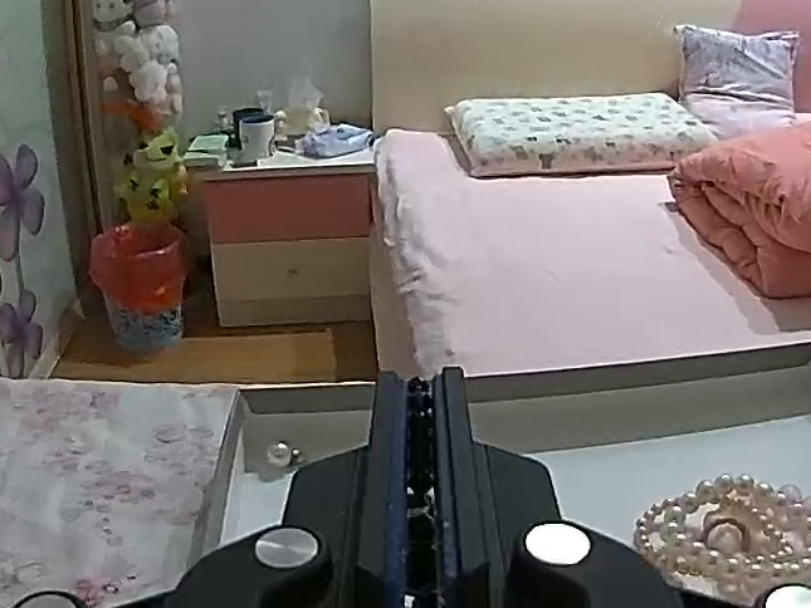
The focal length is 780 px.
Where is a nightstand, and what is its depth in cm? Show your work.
Pixel: (292, 225)
Endpoints: (283, 153), (295, 323)
Size in pixels = √((295 - 283)² + (323 - 153)²) = 170 px
True size ≈ 47.1 cm
Depth = focal length × true size / size in pixels = 780 × 47.1 / 170 = 216.1 cm
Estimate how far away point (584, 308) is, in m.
1.23
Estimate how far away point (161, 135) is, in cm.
208.1
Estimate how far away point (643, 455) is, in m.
0.37
